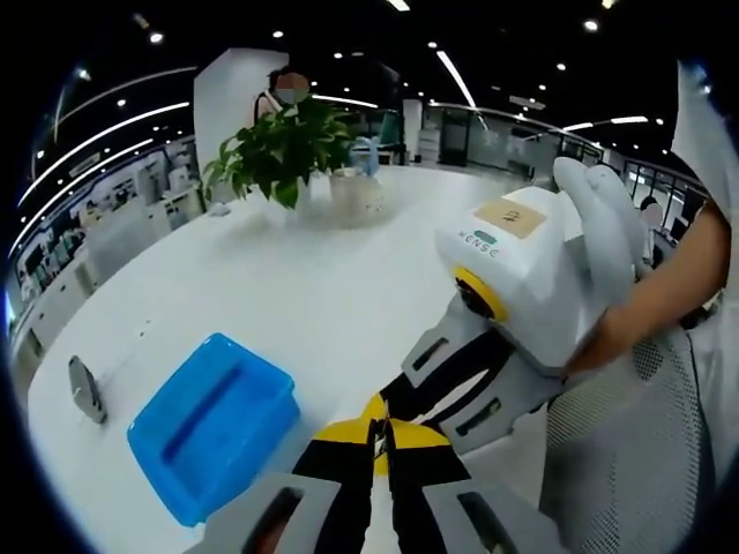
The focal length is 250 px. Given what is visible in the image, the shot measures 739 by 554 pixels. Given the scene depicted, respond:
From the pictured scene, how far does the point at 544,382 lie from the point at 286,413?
0.646 feet

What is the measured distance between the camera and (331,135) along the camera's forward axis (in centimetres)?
45.2

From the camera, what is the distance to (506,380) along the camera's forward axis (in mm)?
107

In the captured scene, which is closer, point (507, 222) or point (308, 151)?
point (507, 222)

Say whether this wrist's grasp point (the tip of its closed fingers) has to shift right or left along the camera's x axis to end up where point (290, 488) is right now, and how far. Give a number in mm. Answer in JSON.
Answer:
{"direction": "left", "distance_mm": 29}

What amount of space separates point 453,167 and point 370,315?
18.578ft

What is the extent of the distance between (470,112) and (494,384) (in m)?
6.280

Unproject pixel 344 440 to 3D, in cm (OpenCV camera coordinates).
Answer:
(-1.5, 5.3, 8.1)

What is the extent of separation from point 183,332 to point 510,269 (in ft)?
1.366

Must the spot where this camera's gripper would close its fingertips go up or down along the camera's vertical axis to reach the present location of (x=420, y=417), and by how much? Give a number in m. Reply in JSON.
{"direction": "down", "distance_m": 0.052}

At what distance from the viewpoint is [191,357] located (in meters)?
0.189

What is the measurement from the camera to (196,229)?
2.096 ft

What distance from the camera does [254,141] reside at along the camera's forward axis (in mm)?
403

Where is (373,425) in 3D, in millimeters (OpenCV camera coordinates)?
(-4, 56, 100)

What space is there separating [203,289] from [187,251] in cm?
27.3

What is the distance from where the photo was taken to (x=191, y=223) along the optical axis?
711 millimetres

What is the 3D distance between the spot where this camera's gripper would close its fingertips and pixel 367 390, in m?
0.127

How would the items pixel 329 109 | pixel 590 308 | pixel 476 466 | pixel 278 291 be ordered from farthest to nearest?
pixel 329 109
pixel 278 291
pixel 476 466
pixel 590 308

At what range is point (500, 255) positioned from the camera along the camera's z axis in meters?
0.067

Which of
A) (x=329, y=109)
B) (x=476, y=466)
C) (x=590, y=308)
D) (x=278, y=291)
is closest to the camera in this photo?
(x=590, y=308)

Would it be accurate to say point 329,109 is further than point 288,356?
Yes

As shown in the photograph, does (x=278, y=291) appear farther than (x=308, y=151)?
No

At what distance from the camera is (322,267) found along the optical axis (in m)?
0.420

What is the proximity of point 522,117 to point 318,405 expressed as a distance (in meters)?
6.553

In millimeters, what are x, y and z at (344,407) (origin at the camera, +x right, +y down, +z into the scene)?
(-37, 105, 221)

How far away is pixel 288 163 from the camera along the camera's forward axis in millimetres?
443

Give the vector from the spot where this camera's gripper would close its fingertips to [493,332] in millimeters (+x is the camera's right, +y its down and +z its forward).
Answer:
(56, -41, 5)
